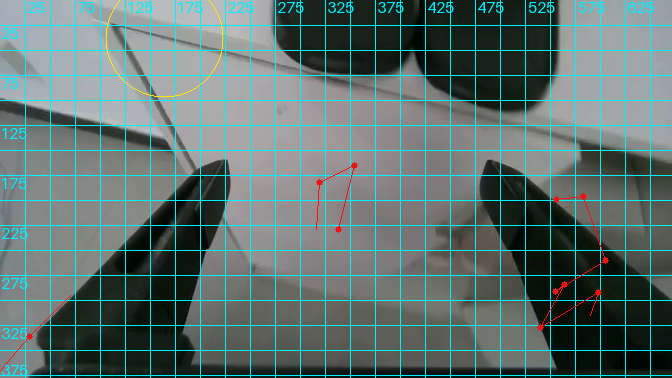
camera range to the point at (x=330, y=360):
0.816 m
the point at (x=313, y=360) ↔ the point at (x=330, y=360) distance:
0.040 m
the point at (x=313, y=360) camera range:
0.814 m
